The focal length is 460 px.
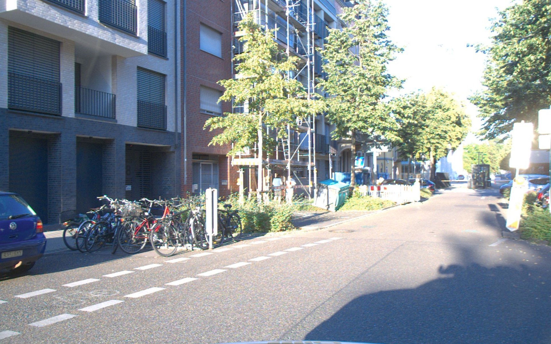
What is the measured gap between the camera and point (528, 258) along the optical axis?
341 inches

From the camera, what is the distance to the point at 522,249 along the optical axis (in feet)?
32.2

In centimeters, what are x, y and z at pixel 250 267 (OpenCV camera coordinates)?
(-51, 164, 806)

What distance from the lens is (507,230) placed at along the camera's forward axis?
44.8 ft

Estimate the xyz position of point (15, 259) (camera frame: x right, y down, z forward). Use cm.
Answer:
(-412, 134, 721)

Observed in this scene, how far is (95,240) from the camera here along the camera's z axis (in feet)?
34.5

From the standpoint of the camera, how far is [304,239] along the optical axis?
39.3 feet

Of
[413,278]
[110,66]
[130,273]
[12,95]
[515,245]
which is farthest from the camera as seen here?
[110,66]

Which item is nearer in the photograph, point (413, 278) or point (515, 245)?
point (413, 278)

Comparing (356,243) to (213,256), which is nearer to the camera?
(213,256)

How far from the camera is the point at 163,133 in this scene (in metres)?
18.9

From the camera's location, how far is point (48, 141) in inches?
576

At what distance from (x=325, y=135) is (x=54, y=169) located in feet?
83.0

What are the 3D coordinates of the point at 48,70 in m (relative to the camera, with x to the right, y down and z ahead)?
(-7.04, -2.85, 14.10)

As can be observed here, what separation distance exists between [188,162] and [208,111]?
3.01 m

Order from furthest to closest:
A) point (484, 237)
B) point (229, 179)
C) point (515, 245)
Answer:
point (229, 179), point (484, 237), point (515, 245)

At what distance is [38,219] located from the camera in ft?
25.7

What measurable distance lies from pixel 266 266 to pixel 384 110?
1642 cm

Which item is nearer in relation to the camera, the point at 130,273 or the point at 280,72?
the point at 130,273

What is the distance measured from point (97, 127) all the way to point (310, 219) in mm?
8471

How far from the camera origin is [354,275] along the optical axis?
716 cm

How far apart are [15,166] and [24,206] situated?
6.67 meters

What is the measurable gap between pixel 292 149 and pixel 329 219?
11147mm
